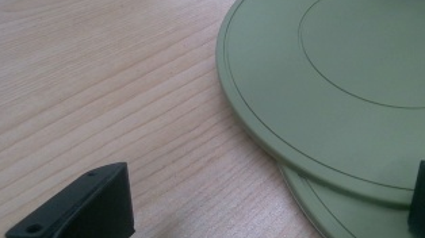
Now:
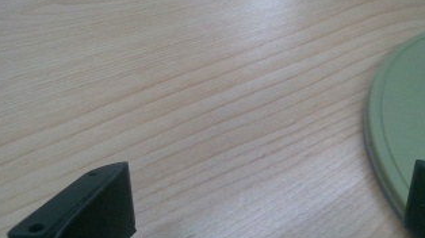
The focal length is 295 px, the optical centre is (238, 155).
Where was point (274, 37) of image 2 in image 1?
[181, 37]
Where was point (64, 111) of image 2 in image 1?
out of view
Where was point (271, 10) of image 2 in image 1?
[180, 8]
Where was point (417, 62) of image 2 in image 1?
[320, 46]
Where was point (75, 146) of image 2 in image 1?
out of view
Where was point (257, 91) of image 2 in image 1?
[161, 97]
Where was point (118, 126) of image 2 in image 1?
[14, 155]
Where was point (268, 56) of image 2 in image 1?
[175, 58]
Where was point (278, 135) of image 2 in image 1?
[180, 143]
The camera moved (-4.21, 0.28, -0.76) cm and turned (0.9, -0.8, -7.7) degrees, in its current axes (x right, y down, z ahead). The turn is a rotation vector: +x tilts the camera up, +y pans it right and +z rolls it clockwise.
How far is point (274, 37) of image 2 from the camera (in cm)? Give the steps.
In image 1: (181, 37)
Lens distortion: small
With the camera's turn undone = (181, 37) rotated by (-0.9, 0.8, 7.7) degrees = (201, 36)
Disparity in x = 201 - 274 = -73 px
Pixels from centre = 201 - 238 = -37 px
Depth = (focal length * move right - pixels from centre * move ahead) / disparity = (295 * (-4.21) - (-37) * (-0.76)) / (-73) = (-1241.95 - 28.12) / (-73) = -1270.07 / (-73) = 17.4 cm
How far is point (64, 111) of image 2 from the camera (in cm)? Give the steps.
In image 1: out of view, so can't triangulate
Depth: about 14.9 cm
